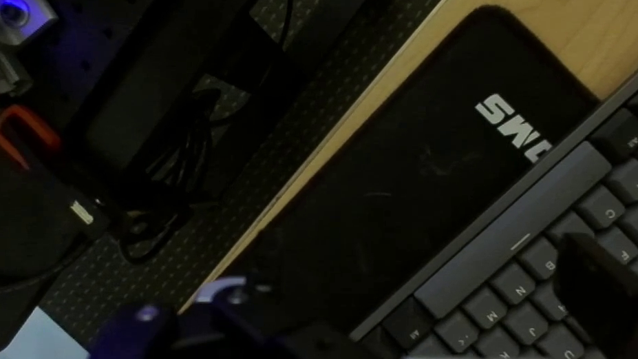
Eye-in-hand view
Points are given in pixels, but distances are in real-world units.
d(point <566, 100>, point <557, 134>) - 1.9 cm
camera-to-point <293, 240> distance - 30.1 cm
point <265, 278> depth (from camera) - 12.5 cm
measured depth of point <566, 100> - 27.3 cm
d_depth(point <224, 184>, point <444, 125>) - 80.0 cm
